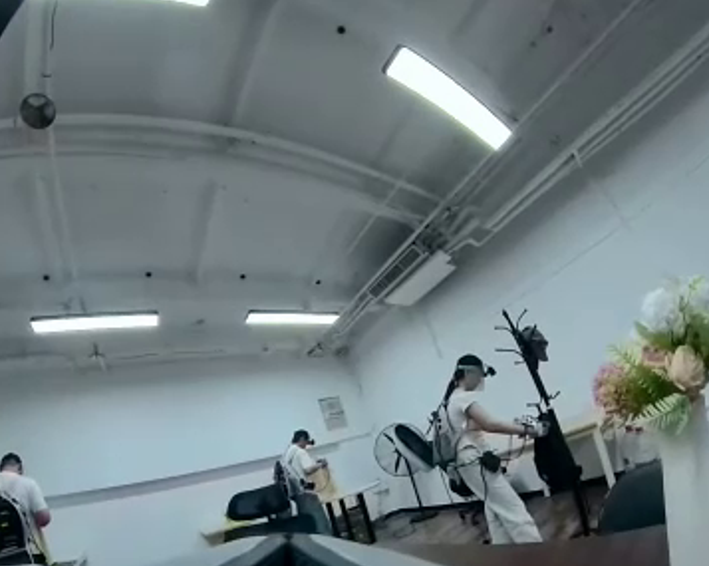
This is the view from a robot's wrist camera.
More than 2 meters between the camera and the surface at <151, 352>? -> Yep
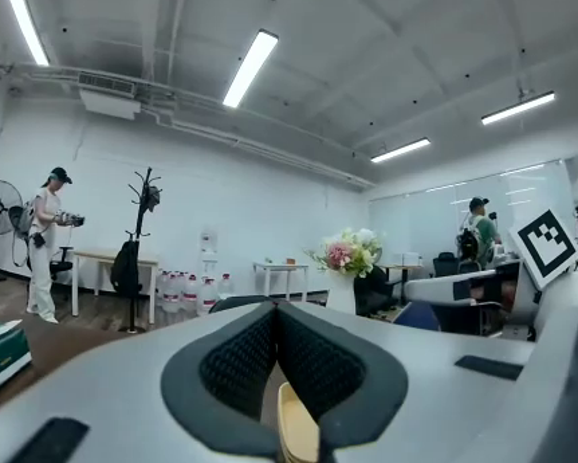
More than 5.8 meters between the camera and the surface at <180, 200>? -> Nope
